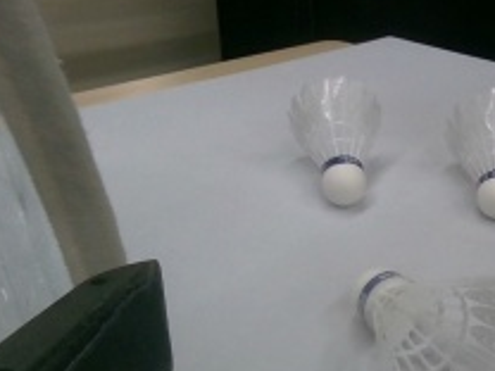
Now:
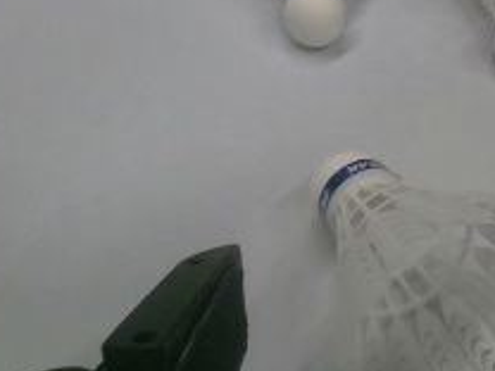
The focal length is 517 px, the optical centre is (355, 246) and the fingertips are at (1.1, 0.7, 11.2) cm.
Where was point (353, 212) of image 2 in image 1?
[384, 303]
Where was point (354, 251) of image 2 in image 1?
[386, 330]
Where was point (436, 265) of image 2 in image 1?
[445, 342]
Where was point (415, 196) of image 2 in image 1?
[426, 290]
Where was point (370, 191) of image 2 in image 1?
[394, 289]
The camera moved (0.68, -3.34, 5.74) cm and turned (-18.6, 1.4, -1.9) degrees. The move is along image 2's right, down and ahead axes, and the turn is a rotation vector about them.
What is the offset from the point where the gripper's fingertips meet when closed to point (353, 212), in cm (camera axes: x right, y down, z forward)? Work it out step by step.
In image 1: (384, 303)
Lens distortion: small
With the camera's turn undone = (384, 303) rotated by (18.6, -1.4, 1.9) degrees = (373, 134)
Disparity in y = 134 - 212 = -78 px
Pixels from centre = 134 - 246 = -112 px
Depth = (focal length * move down - pixels from centre * move ahead) / disparity = (517 * (-3.34) - (-112) * 5.74) / (-78) = (-1726.78 - (-642.88)) / (-78) = -1083.9 / (-78) = 13.9 cm
Right of the camera = (x - centre x) * depth / focal length = (353 - 355) * 13.9 / 517 = -0.1 cm
Down from the camera = (y - centre y) * depth / focal length = (212 - 246) * 13.9 / 517 = -0.9 cm
From the fingertips = (right, down, depth) - fingertips = (-0.1, -0.9, 13.9) - (1.1, 0.7, 11.2) = (-1.2, -1.6, 2.7) cm
Between the fingers? no
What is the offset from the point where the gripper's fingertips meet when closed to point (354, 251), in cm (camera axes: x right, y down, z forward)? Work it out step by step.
In image 1: (386, 330)
Lens distortion: small
With the camera's turn undone = (386, 330) rotated by (18.6, -1.4, 1.9) degrees = (373, 161)
Disparity in y = 161 - 251 = -90 px
Pixels from centre = 161 - 246 = -85 px
Depth = (focal length * move down - pixels from centre * move ahead) / disparity = (517 * (-3.34) - (-85) * 5.74) / (-90) = (-1726.78 - (-487.9)) / (-90) = -1238.88 / (-90) = 13.8 cm
Right of the camera = (x - centre x) * depth / focal length = (354 - 355) * 13.8 / 517 = 0.0 cm
Down from the camera = (y - centre y) * depth / focal length = (251 - 246) * 13.8 / 517 = 0.1 cm
From the fingertips = (right, down, depth) - fingertips = (0.0, 0.1, 13.8) - (1.1, 0.7, 11.2) = (-1.1, -0.6, 2.6) cm
Between the fingers? no
